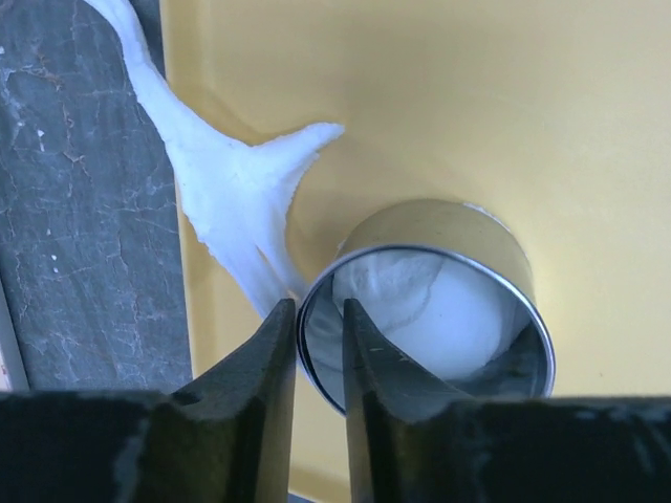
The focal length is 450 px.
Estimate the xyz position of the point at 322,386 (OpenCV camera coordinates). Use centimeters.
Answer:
(-0.4, 4.1, 13.7)

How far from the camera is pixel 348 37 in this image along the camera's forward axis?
0.127 m

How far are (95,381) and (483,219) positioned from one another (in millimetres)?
223

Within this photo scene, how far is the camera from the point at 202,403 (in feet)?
0.224

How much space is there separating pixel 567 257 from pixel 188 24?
13.3 centimetres

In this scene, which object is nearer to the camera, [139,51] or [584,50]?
[584,50]

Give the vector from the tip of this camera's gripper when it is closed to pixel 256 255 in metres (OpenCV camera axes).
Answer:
(-0.021, -0.018, 0.000)

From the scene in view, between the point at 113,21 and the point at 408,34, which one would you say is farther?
the point at 113,21

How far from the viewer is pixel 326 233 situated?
15.5 centimetres

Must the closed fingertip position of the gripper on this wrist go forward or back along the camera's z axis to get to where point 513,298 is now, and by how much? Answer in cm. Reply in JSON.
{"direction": "back", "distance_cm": 2.1}

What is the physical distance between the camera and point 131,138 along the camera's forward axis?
0.545 feet

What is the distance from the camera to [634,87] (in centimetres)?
11.3

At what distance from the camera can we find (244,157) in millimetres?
144

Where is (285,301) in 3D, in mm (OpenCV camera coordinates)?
(-16, 16, 141)

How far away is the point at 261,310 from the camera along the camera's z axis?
152mm

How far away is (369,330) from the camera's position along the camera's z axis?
114 millimetres

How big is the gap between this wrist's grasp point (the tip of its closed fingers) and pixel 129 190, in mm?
92

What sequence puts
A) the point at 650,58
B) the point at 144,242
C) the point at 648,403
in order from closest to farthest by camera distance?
the point at 648,403 → the point at 650,58 → the point at 144,242

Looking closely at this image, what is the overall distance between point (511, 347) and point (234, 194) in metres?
0.097

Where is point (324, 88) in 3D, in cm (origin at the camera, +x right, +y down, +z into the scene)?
(-0.3, -4.9, 13.5)

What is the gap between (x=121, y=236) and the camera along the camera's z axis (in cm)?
19.0

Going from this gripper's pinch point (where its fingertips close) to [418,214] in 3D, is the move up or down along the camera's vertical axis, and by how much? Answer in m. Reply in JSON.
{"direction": "up", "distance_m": 0.030}

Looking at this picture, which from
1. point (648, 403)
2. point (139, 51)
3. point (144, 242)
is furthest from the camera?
point (144, 242)

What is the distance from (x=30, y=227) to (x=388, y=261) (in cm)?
17.3

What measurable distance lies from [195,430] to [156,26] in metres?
0.144

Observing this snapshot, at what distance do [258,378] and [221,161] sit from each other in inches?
3.25

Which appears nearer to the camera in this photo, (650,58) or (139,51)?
(650,58)
